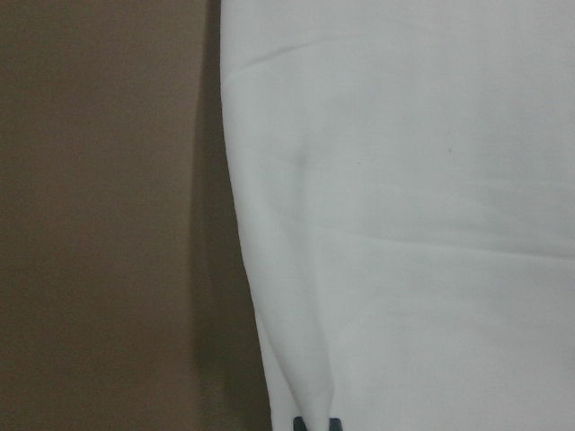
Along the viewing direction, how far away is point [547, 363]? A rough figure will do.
21 centimeters
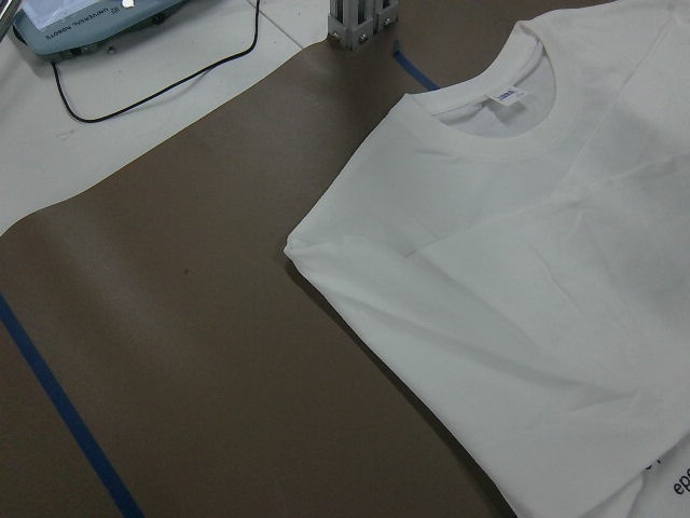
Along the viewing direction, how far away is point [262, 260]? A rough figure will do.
39 centimeters
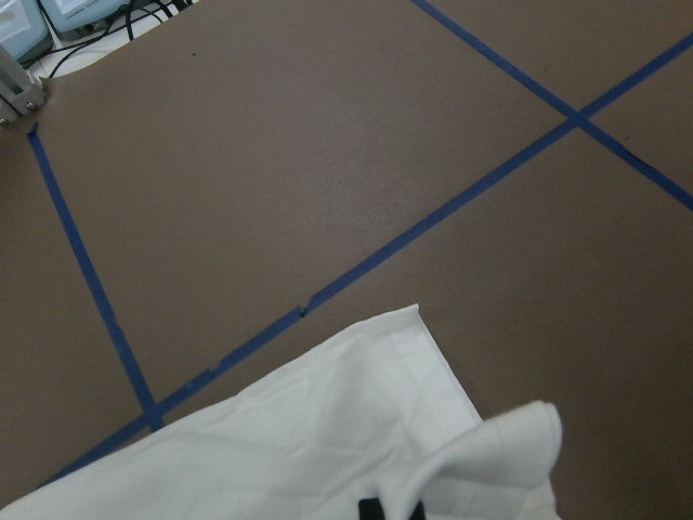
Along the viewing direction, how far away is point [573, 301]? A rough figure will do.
33 centimeters
